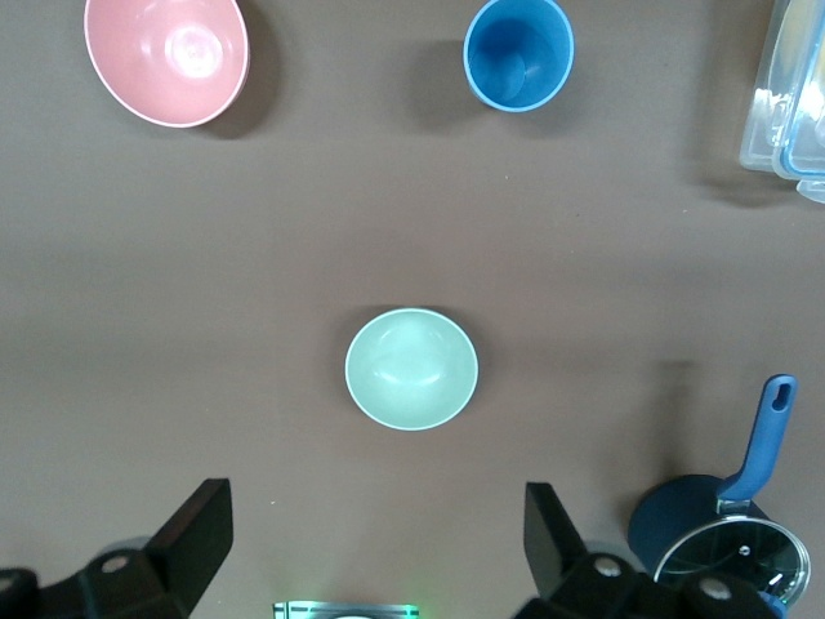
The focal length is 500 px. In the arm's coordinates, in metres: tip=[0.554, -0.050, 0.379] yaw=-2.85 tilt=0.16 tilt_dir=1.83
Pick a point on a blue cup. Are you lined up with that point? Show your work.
Blue cup: at (520, 39)
Where the gripper would land: (403, 268)
Error right in the picture ≈ 0.109 m
Error up in the picture ≈ 0.215 m
Picture right, in the arm's axes = (cos(yaw), sin(yaw)) = (cos(-2.85), sin(-2.85)) = (-0.958, -0.287)
Picture up, in the arm's axes = (-sin(yaw), cos(yaw)) = (0.287, -0.958)
Move = error right × picture right + error up × picture up = 0.109 × (-0.958, -0.287) + 0.215 × (0.287, -0.958) = (-0.043, -0.237) m
New position = tip + move = (0.554, -0.050) + (-0.043, -0.237) = (0.511, -0.287) m
Distance to move = √((-0.043)² + (-0.237)²) = 0.241 m
Lined up (within 0.02 m)? 0.241 ≥ 0.02, so no
